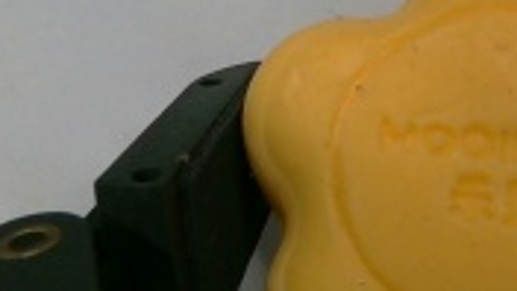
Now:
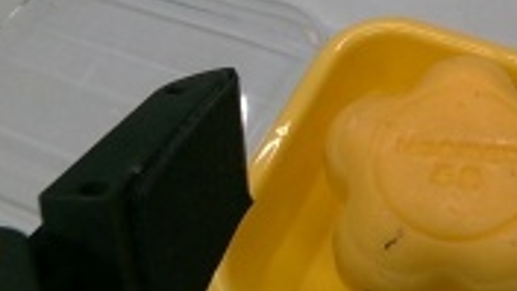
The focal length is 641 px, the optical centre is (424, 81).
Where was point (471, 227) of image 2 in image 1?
moved
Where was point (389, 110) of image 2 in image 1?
moved
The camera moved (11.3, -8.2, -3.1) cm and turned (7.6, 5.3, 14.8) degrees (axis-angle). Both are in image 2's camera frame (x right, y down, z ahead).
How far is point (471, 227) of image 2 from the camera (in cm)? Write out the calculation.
Same point in image 1: it moved, so can't triangulate
Depth by eye ≈ 13.1 cm
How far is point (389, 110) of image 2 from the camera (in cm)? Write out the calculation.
Same point in image 1: it moved, so can't triangulate
Depth by eye ≈ 14.9 cm
